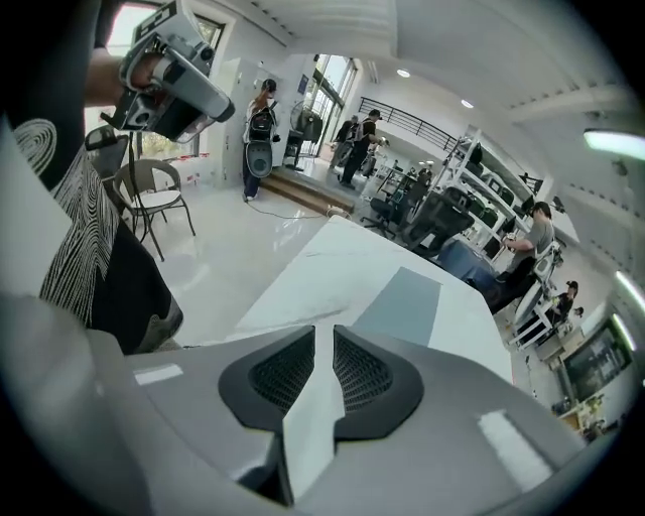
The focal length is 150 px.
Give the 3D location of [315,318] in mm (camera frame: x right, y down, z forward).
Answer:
(-10, 96, 210)

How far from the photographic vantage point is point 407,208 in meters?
1.69

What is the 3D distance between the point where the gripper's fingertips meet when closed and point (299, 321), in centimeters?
10.5

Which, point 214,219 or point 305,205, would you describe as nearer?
point 214,219

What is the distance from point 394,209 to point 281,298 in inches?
84.14

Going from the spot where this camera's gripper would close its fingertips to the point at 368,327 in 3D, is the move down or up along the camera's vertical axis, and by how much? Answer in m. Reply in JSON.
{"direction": "down", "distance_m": 0.026}

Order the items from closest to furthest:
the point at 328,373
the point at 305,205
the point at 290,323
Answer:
the point at 328,373 < the point at 290,323 < the point at 305,205

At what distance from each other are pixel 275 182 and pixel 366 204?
167.9 cm

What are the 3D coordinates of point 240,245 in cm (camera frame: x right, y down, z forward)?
(-80.2, -7.2, 137.7)

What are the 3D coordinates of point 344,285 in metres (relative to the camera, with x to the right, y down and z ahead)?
(0.040, 0.062, 0.279)

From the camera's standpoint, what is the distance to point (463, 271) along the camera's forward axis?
1.25 meters

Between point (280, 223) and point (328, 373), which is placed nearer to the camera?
point (328, 373)

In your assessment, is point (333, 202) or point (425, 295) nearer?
point (425, 295)

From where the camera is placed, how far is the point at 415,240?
4.786ft

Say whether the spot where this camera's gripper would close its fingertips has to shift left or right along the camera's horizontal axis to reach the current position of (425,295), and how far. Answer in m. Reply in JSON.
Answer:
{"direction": "right", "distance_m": 0.163}

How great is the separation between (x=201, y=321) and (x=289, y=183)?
7.830 feet

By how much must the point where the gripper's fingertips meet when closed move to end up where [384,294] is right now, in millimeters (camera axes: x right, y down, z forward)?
(93, 5, 92)

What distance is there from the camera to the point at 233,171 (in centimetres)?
200.6

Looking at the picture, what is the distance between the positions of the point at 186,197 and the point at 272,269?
1.75 m

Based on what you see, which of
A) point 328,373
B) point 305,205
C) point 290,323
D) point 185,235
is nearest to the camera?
point 328,373

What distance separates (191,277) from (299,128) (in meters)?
3.80

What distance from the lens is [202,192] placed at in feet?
5.92

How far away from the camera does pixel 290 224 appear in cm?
187.4

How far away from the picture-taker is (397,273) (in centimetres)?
25.2

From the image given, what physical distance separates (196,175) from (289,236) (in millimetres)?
1842

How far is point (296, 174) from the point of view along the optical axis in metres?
2.74

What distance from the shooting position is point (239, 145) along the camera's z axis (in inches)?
70.78
